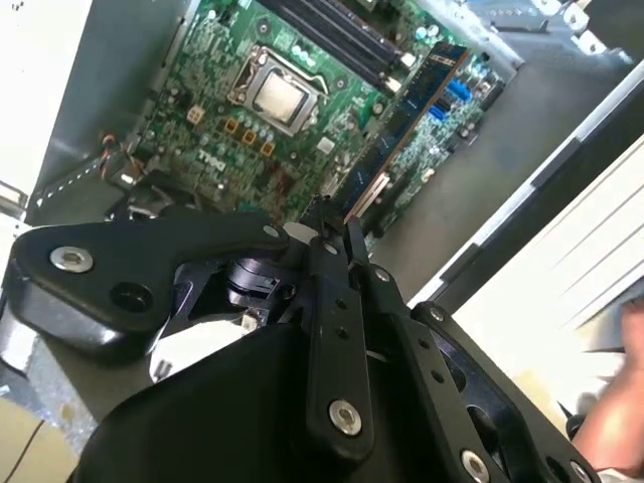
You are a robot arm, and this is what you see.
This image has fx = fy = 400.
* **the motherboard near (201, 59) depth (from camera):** 0.33 m
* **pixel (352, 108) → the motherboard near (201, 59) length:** 0.13 m
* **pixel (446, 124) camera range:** 0.35 m
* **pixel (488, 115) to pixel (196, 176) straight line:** 0.27 m
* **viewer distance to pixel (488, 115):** 0.34 m
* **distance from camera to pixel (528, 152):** 0.27 m
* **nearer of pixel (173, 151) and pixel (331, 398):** pixel (331, 398)
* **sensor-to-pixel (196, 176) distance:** 0.38 m
